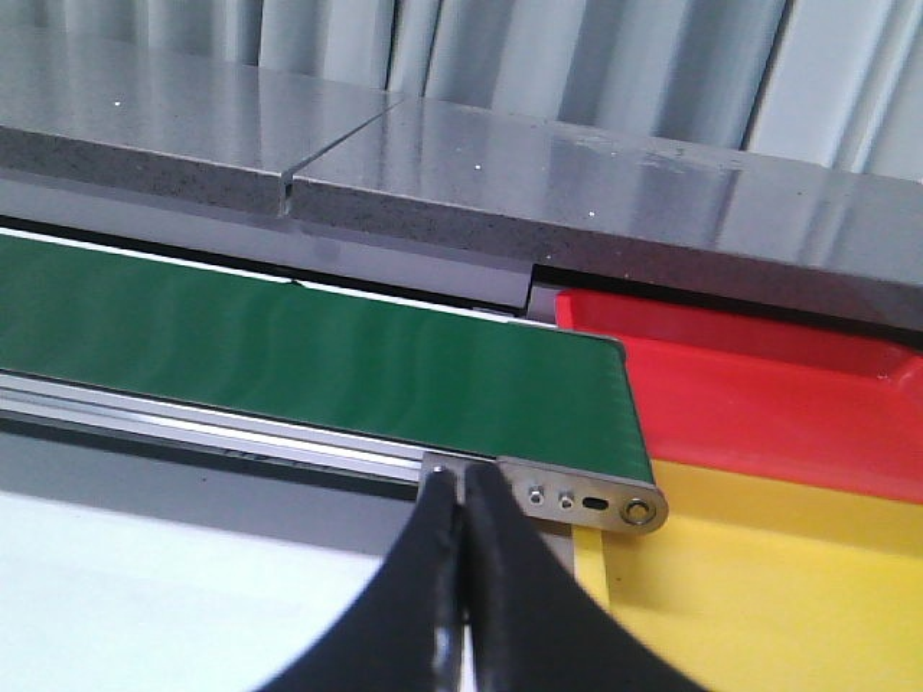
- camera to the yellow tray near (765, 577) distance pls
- 14.8 inches
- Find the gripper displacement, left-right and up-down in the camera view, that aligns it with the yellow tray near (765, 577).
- right: 6.3 inches, down: 7.2 inches
